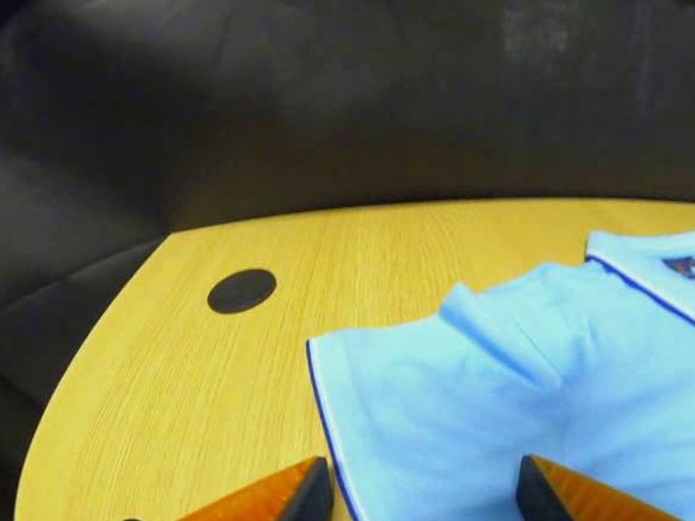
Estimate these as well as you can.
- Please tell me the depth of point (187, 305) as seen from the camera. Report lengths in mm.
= 250
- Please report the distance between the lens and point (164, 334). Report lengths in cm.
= 22.4
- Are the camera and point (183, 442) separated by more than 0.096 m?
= yep
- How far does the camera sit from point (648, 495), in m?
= 0.080
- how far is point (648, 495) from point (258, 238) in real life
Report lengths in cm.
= 33.2
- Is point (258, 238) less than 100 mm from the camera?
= nope
